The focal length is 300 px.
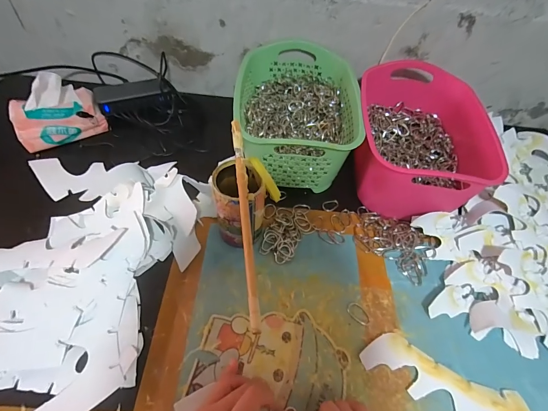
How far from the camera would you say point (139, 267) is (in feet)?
1.302

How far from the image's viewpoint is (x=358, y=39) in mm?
548

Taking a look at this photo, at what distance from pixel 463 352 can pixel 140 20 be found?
730 mm

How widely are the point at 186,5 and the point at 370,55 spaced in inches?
13.43

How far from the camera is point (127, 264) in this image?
38.6cm

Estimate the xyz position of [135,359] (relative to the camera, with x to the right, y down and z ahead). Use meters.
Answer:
(-0.156, 0.173, 0.340)

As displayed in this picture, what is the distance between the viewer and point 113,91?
629 millimetres

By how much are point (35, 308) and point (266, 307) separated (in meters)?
0.271

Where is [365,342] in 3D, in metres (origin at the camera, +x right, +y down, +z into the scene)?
(0.116, 0.172, 0.379)

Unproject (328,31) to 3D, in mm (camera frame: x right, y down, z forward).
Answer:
(98, -313, 541)

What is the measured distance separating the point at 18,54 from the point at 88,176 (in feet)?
1.179

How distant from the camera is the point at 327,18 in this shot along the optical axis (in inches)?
20.72

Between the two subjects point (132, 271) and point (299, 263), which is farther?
point (299, 263)

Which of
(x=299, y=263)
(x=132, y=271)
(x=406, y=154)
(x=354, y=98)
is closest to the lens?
(x=132, y=271)

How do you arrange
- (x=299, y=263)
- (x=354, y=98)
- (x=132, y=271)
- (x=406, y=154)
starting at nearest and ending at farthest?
(x=132, y=271), (x=299, y=263), (x=354, y=98), (x=406, y=154)

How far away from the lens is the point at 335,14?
52.1 centimetres

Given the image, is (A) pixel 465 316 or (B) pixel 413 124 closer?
(A) pixel 465 316

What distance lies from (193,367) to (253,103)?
1.372ft

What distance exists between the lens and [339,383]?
0.350 m

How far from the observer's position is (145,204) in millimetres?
432

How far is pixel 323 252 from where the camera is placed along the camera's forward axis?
0.449 meters

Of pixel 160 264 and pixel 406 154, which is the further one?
pixel 406 154

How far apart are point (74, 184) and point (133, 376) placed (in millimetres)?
319
